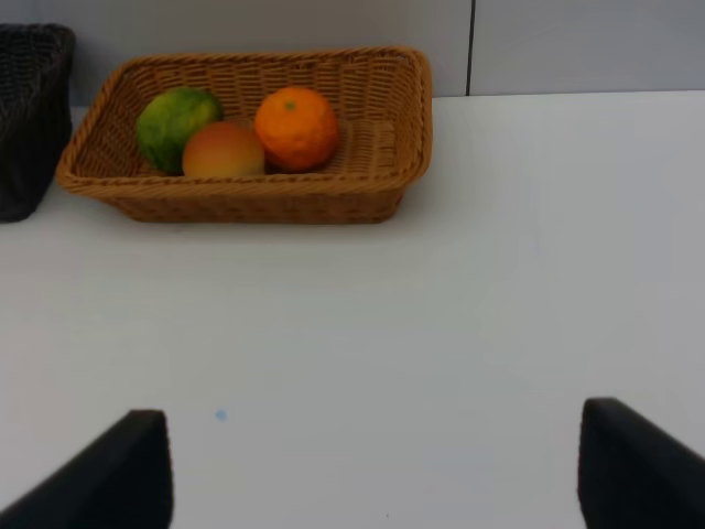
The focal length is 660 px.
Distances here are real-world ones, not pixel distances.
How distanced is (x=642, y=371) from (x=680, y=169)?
22.4cm

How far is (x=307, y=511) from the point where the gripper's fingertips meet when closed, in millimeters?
288

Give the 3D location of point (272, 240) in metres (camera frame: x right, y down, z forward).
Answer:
(-0.064, -0.023, 0.545)

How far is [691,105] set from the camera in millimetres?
632

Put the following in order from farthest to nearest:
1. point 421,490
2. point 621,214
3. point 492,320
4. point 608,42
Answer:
point 608,42, point 621,214, point 492,320, point 421,490

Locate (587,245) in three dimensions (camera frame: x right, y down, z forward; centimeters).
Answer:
(18.3, -1.9, 51.5)

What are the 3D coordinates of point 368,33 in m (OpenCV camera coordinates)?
(0.017, -0.223, 0.632)

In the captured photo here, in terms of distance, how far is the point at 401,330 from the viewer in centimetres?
47.1

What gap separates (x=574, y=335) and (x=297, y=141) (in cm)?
26.6

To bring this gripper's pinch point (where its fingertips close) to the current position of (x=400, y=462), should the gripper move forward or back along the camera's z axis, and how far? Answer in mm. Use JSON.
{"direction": "forward", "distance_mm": 281}

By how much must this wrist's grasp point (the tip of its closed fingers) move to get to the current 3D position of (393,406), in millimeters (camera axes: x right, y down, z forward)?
(23, 57, 308)

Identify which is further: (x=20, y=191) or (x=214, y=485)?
(x=20, y=191)

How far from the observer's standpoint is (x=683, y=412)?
0.410 meters

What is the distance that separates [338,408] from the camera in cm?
43.0

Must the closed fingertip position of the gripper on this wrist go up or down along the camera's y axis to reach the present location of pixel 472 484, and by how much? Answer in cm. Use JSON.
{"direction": "down", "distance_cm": 9.4}

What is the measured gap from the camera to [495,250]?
1.700 ft

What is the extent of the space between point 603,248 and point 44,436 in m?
0.417

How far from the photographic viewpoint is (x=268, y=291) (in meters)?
0.506

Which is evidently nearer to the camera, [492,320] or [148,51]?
[492,320]

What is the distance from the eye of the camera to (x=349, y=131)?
62.6 centimetres

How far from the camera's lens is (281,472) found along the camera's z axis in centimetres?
40.2

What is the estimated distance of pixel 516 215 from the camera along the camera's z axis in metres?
0.544

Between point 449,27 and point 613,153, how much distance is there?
18.8 centimetres

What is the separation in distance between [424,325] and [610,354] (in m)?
0.124

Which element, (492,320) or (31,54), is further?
(31,54)

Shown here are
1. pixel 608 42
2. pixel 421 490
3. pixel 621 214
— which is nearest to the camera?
pixel 421 490

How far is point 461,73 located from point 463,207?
17.3 cm
